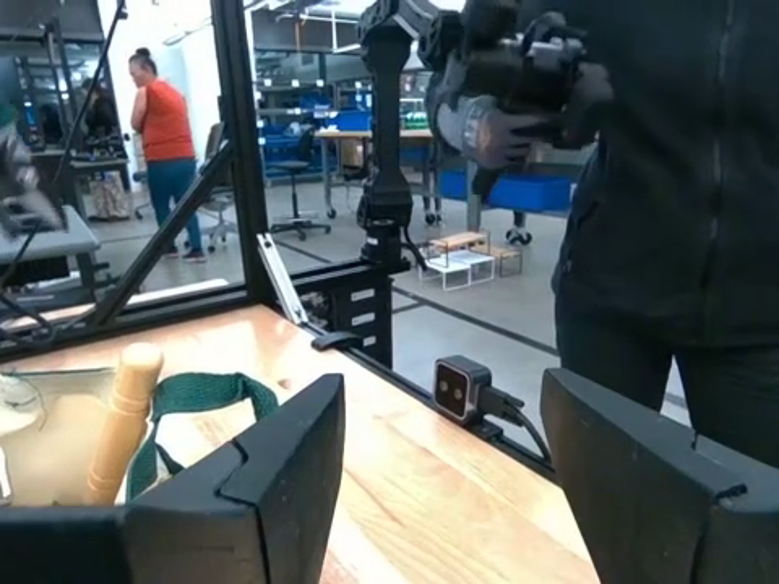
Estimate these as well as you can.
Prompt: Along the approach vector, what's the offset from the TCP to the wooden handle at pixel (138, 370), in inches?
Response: approx. 3.8 in

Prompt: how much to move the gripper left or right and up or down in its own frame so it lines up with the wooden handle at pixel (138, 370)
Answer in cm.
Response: left: 11.6 cm / down: 4.8 cm

